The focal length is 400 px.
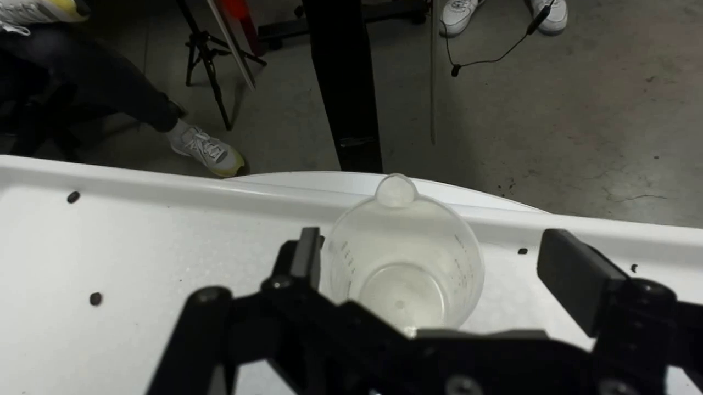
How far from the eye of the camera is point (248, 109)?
1379 mm

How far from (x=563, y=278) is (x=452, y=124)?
1.182m

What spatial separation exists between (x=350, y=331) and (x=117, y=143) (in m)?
1.553

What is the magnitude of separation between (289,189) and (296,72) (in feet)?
3.950

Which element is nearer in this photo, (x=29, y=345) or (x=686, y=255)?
(x=686, y=255)

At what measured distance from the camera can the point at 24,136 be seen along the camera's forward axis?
3.898 feet

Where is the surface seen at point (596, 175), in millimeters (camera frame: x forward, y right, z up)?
(1116, 680, 60)

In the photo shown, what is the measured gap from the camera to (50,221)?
354mm

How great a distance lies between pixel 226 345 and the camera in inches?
3.67

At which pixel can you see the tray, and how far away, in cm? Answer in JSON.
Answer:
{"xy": [138, 340], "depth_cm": 29.2}

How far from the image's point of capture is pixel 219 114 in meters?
1.387

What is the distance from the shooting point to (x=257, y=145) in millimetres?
1302

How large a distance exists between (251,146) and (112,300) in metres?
1.033

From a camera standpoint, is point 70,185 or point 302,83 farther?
point 302,83

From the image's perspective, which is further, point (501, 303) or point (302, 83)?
point (302, 83)

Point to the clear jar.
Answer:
(406, 274)

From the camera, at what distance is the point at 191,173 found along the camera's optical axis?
1295 mm

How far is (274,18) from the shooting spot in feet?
5.090

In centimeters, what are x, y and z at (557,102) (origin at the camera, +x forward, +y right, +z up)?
(125.1, 64.1, 29.6)
